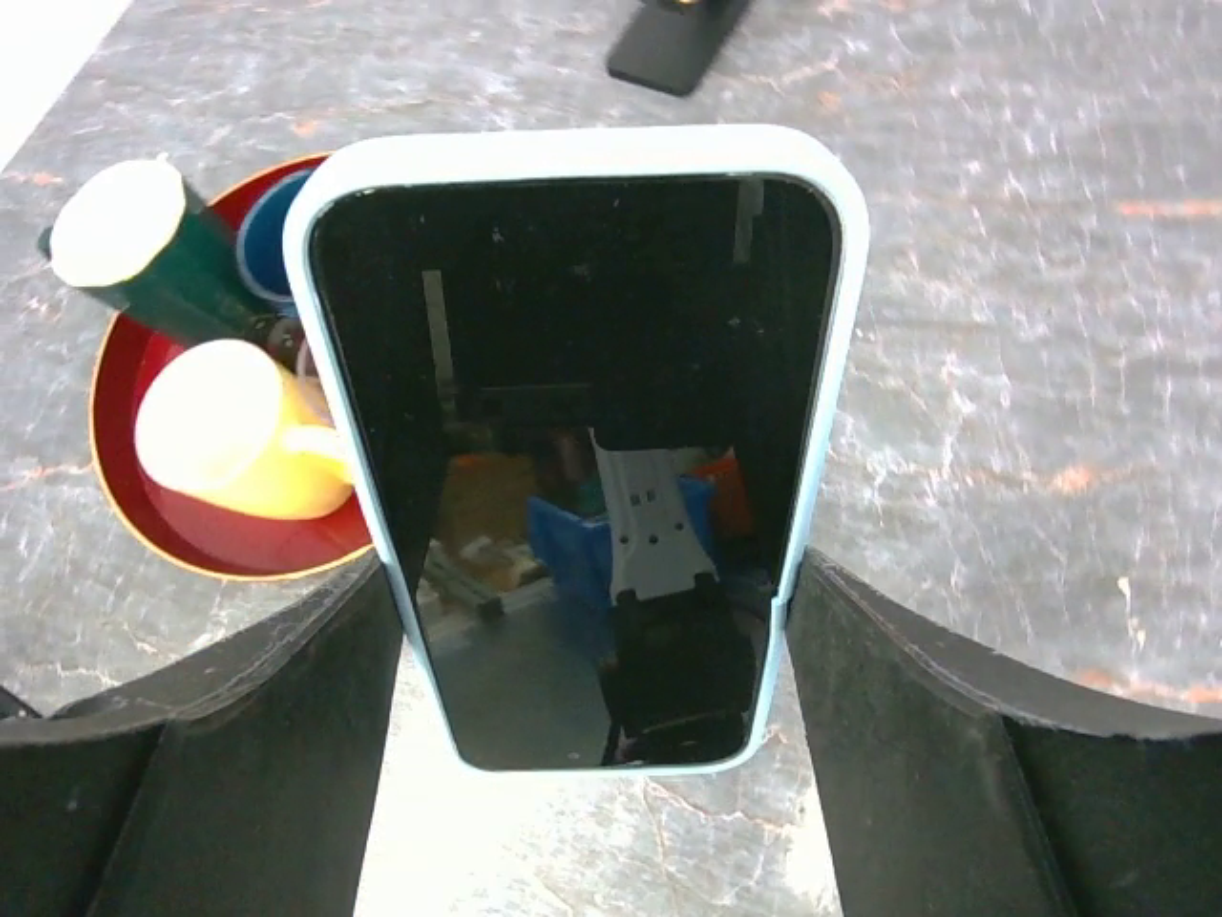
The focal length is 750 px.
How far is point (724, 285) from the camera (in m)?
0.099
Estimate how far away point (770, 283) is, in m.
0.099
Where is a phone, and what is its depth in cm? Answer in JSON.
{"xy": [579, 335], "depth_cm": 10.5}
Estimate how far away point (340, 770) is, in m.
0.107
